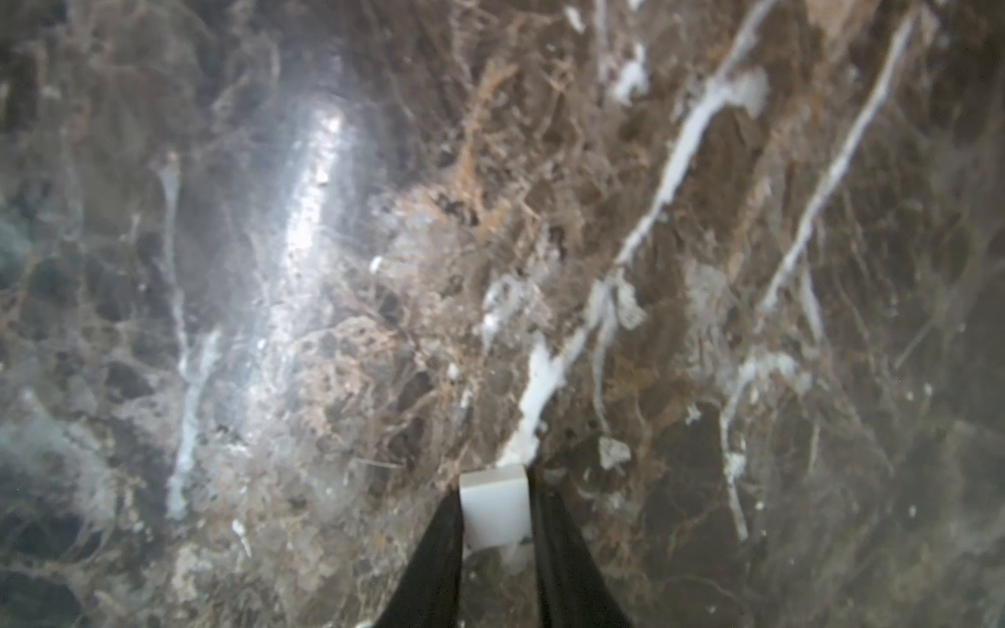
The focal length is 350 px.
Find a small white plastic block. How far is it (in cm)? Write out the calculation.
Pixel: (497, 489)
Edge pixels: (490, 469), (502, 544)
Apparent size = √((502 - 490)² + (544 - 469)²) = 76 px
True size ≈ 2.2 cm
Distance = focal length · true size / apparent size = 350 · 2.2 / 76 = 10.1 cm
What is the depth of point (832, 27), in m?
0.092
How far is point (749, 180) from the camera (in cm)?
9.5
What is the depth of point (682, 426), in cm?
10.3
